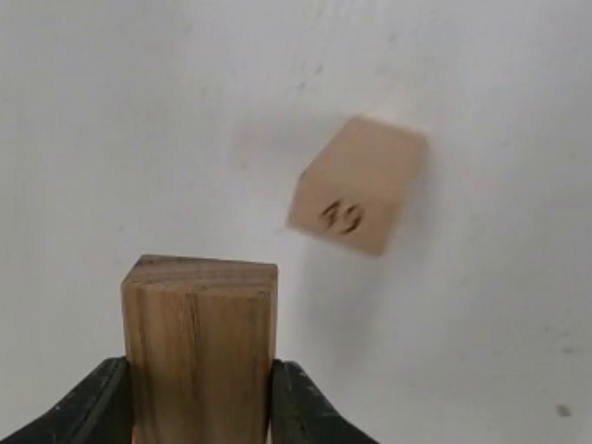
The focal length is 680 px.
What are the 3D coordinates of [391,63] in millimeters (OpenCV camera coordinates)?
(29, -49, 222)

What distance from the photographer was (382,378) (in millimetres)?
258

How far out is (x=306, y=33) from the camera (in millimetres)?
225

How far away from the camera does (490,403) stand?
25.1 centimetres

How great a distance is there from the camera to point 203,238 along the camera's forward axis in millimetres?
258

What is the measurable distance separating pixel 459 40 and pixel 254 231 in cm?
9.3

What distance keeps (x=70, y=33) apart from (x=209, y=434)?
0.17 m

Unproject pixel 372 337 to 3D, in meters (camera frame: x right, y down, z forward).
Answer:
(0.028, 0.043, 0.254)

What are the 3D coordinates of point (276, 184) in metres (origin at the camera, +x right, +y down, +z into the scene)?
(-0.007, -0.013, 0.244)

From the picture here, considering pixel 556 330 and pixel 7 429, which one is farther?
pixel 7 429

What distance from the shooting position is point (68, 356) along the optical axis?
29.3 cm

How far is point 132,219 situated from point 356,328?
0.10m

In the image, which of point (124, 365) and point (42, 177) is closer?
point (124, 365)

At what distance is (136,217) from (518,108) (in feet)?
0.46

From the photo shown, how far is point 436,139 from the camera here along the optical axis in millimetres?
226

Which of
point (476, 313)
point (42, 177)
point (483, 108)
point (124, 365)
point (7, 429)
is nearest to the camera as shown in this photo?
point (124, 365)

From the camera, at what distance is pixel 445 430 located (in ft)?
0.85

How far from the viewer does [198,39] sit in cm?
23.4

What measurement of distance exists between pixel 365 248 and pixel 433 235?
77 millimetres

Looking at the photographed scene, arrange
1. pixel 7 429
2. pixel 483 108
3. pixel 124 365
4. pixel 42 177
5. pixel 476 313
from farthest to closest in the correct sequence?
pixel 7 429, pixel 42 177, pixel 476 313, pixel 483 108, pixel 124 365

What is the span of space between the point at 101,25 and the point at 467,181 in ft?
0.45

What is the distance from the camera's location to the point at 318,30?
22.4cm

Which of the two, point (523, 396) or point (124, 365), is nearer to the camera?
point (124, 365)
